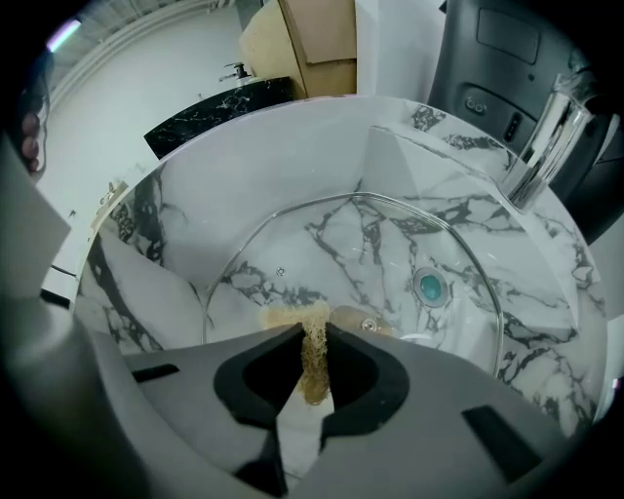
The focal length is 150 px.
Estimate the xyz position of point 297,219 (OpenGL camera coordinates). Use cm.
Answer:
(-2.4, 4.8, -22.4)

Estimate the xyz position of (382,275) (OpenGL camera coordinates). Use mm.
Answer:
(93, -33, -187)

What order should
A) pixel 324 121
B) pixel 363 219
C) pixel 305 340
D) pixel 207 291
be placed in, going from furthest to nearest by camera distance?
pixel 363 219 > pixel 207 291 > pixel 324 121 > pixel 305 340

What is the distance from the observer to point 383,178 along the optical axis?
7.80 inches

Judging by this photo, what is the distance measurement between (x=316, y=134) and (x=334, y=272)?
168mm

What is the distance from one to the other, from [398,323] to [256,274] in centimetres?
19.6

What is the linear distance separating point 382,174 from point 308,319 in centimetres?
21.8

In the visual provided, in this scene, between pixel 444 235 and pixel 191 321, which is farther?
pixel 444 235

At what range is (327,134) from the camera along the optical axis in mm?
142

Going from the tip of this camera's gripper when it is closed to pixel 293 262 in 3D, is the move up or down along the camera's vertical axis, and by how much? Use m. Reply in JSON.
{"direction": "up", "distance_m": 0.037}

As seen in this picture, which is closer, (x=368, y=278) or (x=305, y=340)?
(x=305, y=340)

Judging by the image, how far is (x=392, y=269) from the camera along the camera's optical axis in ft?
0.63

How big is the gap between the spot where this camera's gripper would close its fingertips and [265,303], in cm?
9.1

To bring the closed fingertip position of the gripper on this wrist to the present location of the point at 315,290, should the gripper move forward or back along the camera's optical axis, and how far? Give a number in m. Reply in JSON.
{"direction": "forward", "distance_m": 0.076}

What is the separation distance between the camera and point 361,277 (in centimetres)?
18.9

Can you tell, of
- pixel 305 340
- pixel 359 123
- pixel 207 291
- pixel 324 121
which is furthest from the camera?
pixel 207 291

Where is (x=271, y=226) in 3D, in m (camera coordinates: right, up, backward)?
(-0.060, 0.035, -0.204)

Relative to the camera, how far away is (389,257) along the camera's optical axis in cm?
20.0

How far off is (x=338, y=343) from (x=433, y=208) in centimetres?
19.2

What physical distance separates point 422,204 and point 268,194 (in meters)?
0.20

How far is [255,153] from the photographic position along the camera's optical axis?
11.7 cm

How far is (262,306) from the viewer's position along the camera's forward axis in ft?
0.58

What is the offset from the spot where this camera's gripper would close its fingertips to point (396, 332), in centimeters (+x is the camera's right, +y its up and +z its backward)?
(10.6, -4.5, -4.3)

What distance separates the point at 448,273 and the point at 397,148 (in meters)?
0.19

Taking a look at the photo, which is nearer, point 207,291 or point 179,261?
point 179,261

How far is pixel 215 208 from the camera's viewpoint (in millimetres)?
129

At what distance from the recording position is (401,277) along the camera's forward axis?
7.23 inches
